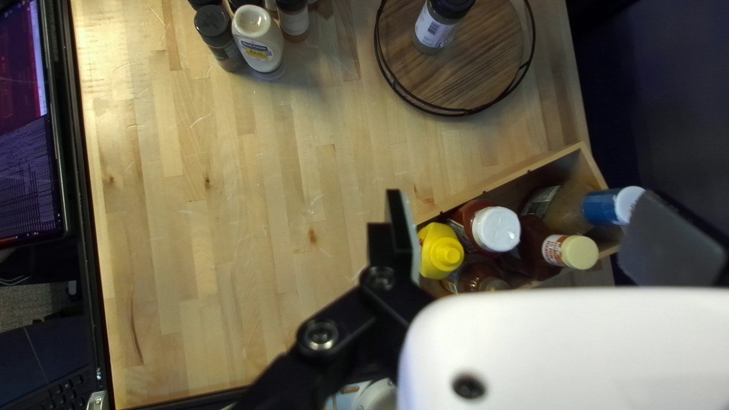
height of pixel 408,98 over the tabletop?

~1.8 cm.

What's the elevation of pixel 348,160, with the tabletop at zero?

~0.0 cm.

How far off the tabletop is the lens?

~60.1 cm.

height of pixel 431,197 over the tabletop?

~0.0 cm.

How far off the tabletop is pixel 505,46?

~2.6 cm.

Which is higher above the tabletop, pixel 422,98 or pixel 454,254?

Pixel 454,254.

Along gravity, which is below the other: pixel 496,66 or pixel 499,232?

Pixel 496,66.

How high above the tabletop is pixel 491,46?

~2.6 cm.

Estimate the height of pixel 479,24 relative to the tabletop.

~2.6 cm.

